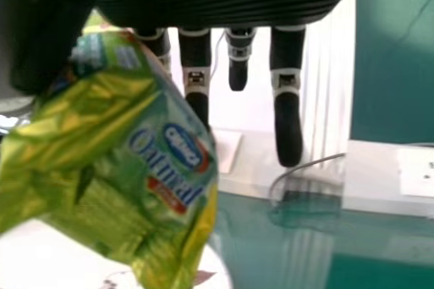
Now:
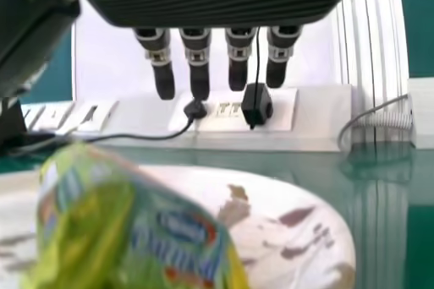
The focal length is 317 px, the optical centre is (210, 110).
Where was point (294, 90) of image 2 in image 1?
[239, 135]
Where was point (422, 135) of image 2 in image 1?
[350, 196]
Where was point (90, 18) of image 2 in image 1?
hidden
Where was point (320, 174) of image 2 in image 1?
[243, 225]
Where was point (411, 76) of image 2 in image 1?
[351, 137]
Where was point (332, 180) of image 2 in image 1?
[251, 234]
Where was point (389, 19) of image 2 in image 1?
[340, 80]
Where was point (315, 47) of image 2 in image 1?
[266, 96]
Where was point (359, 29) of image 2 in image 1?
[310, 85]
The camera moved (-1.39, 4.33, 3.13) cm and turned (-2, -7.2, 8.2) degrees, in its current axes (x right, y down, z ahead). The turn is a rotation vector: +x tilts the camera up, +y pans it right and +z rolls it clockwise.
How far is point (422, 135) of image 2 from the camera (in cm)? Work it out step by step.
In image 1: (350, 196)
Lens distortion: too large to triangulate
Depth by eye ≈ 37.0 cm
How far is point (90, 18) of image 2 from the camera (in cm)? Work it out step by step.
In image 1: hidden, so can't triangulate
Depth by eye ≈ 77.6 cm
